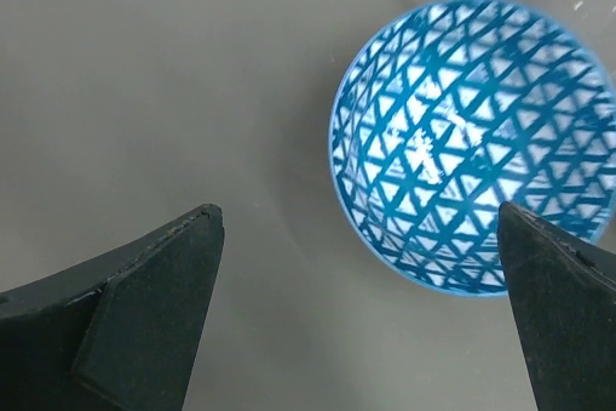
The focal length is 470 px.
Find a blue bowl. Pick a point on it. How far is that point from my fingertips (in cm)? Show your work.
Where the fingertips would meet: at (357, 215), depth ≈ 14.9 cm
Blue bowl: at (473, 106), depth ≈ 23.0 cm
Forward = object depth - fingertip depth = 23.0 - 14.9 = 8.1 cm
Right of the fingertips ≈ 5.7 cm
Down from the fingertips ≈ -4.3 cm
Total distance = √(forward² + right² + down²) = √(8.1² + 5.7² + (-4.3)²) = 10.8 cm
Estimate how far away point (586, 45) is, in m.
0.25
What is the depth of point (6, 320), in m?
0.06
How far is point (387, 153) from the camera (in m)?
0.23
